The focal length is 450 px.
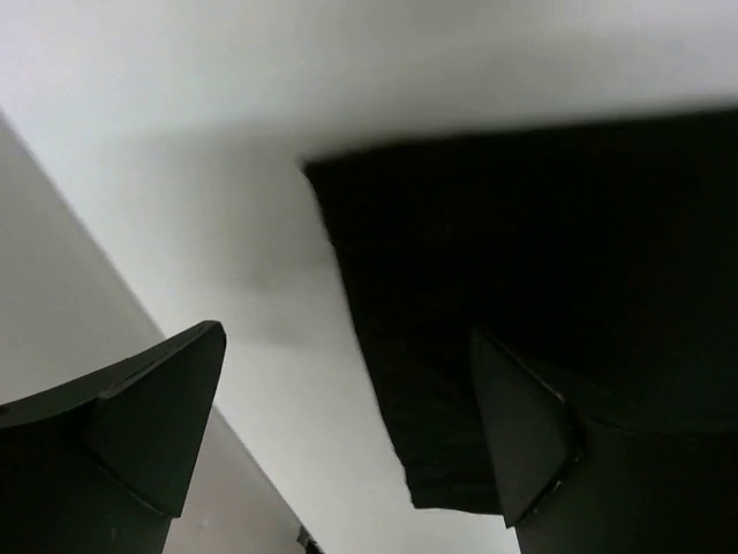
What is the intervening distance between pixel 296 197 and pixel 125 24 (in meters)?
0.06

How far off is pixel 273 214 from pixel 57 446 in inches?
3.41

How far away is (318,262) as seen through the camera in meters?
0.15

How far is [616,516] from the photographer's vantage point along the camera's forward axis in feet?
0.21

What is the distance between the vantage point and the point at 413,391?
0.611 feet

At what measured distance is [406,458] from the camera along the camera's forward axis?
22.5 cm

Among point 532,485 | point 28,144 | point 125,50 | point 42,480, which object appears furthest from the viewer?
point 28,144

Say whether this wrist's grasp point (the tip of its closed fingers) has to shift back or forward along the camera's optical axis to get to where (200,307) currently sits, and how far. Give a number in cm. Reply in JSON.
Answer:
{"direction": "forward", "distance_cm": 3.7}

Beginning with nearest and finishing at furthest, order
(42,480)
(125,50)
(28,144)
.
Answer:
(42,480)
(125,50)
(28,144)

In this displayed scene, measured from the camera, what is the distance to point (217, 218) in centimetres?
14.8

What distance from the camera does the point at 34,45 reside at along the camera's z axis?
121mm

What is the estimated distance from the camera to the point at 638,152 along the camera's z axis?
3.92 inches

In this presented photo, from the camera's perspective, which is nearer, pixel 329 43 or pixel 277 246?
pixel 329 43

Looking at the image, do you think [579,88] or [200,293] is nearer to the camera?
[579,88]

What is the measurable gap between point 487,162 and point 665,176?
4.0 centimetres

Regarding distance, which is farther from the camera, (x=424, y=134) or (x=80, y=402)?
(x=424, y=134)

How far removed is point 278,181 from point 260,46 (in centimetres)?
3.7

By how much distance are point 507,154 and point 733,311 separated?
0.250 feet

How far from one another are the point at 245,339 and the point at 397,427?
0.08m

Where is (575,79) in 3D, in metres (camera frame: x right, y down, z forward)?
(0.045, -0.042, 0.093)

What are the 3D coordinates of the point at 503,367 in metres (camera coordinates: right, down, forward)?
(0.036, 0.021, 0.112)

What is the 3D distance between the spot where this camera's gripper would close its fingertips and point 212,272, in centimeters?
5.6

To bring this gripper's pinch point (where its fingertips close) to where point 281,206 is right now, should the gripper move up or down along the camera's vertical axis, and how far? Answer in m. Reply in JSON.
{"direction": "up", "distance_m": 0.040}

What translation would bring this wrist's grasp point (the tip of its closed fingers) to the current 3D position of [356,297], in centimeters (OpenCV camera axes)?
(0.4, -1.1, 0.7)

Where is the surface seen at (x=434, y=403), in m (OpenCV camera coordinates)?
(0.031, 0.051, 0.188)

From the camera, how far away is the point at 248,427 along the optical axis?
0.843ft

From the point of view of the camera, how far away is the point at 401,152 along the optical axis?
0.377 ft
